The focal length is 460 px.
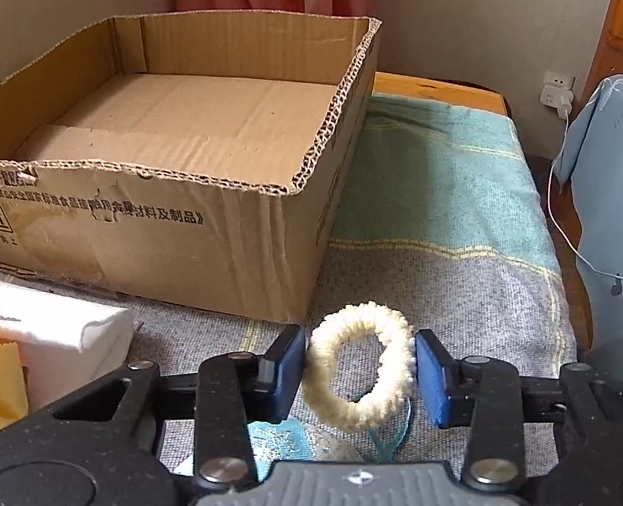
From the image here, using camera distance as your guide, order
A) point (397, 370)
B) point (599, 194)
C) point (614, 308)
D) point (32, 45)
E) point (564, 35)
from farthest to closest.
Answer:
point (564, 35) → point (599, 194) → point (614, 308) → point (32, 45) → point (397, 370)

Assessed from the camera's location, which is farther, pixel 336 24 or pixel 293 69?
pixel 293 69

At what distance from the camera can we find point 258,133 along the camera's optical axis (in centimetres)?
30.1

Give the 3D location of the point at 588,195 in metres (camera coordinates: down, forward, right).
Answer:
(-0.118, 0.829, 0.580)

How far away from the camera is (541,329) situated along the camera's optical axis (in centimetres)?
19.8

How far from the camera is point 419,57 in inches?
43.73

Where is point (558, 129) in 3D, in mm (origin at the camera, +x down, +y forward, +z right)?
(-352, 1132, 697)

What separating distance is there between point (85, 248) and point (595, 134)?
100.1 centimetres

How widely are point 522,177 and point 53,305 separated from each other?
29.9 cm

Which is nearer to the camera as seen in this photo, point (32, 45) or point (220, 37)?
point (220, 37)

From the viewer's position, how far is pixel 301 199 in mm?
156

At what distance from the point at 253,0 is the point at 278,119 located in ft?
1.802

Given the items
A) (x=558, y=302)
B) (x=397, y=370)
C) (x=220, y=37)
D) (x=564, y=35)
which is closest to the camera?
(x=397, y=370)

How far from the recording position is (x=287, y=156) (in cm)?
27.1

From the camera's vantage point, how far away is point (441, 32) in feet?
3.445

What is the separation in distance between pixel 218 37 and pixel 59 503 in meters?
0.380

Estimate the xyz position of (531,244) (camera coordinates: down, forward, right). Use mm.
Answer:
(-4, 247, 129)

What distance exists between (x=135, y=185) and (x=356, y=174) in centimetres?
16.2

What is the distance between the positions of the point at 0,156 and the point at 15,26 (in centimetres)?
29.5

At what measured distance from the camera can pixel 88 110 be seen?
1.103ft

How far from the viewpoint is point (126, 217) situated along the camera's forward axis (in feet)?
0.565

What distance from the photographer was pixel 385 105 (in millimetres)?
358

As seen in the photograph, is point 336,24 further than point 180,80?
No
